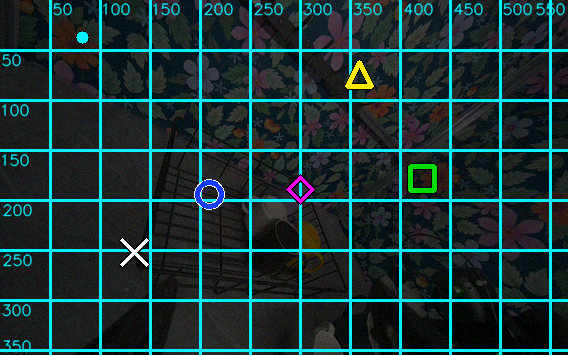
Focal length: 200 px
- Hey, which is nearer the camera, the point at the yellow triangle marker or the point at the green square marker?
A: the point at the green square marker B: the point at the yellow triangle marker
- B
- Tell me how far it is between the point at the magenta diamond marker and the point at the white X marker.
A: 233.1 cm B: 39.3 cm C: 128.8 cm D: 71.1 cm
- B
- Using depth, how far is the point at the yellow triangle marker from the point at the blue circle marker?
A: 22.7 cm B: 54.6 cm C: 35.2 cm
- B
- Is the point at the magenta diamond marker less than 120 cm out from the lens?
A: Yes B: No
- A
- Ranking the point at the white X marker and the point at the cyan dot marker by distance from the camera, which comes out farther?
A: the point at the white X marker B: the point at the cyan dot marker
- B
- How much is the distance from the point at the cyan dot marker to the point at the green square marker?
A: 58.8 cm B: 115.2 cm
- B
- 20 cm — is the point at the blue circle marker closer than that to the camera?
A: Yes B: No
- B
